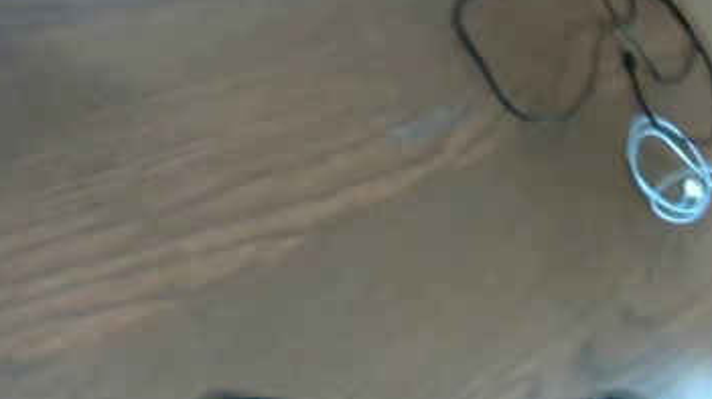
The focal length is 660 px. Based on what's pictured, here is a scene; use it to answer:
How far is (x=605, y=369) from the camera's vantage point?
546 millimetres

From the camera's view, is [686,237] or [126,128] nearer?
[126,128]

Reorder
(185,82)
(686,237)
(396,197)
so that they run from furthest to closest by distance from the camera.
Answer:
(686,237) → (396,197) → (185,82)

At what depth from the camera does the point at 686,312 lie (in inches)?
24.40

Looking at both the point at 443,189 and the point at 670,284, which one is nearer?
the point at 443,189

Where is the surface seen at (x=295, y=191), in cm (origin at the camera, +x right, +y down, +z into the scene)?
(-4.1, -0.6, 47.0)

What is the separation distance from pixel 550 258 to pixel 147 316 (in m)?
0.33

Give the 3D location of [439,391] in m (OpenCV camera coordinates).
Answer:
(0.060, 0.138, 0.468)

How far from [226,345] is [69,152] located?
0.488 feet

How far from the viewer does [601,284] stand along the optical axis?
578 millimetres

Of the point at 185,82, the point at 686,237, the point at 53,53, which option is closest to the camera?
the point at 53,53

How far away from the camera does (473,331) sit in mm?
499

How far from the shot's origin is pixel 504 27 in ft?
2.09

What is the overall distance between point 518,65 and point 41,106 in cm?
41.3

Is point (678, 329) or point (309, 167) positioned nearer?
point (309, 167)

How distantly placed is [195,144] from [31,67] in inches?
4.14

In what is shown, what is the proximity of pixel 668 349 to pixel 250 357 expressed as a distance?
399 millimetres

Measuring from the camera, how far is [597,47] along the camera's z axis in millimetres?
699

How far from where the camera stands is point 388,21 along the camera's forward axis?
0.57 metres

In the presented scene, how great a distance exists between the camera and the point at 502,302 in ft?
1.71

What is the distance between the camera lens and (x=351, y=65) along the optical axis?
20.97 inches

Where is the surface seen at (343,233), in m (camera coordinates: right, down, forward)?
(-0.007, 0.025, 0.477)

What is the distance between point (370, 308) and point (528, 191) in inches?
7.83
